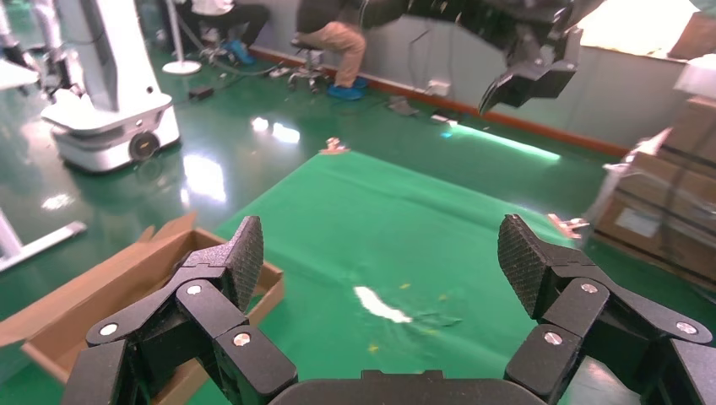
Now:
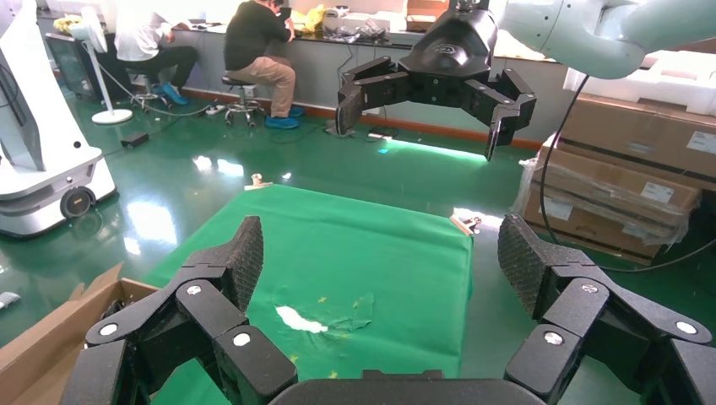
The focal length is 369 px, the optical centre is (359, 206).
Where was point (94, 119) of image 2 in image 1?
[164, 68]
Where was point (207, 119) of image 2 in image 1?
[270, 81]
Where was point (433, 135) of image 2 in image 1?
[501, 125]
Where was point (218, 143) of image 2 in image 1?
[278, 106]
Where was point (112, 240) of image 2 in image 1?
[170, 188]
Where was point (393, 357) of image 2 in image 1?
[486, 366]
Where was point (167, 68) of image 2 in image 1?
[238, 25]
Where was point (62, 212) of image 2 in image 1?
[129, 153]
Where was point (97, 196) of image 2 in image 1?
[162, 142]
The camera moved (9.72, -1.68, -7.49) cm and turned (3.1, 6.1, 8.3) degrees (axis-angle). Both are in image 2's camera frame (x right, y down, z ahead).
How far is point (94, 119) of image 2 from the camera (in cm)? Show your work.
Same point in image 1: (164, 68)
Lens distortion: small
Corrected for the turn = (164, 68) rotated by (-3.1, -6.1, -8.3) degrees = (97, 116)
Parallax in x = 97 − 94 = 3 px, too small to triangulate
Estimated depth ≈ 347.6 cm
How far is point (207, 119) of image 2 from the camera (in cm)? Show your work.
Same point in image 1: (270, 81)
Lens distortion: small
Corrected for the turn = (270, 81) rotated by (-3.1, -6.1, -8.3) degrees = (213, 116)
Parallax in x = 213 − 207 = 6 px, too small to triangulate
Estimated depth ≈ 357.2 cm
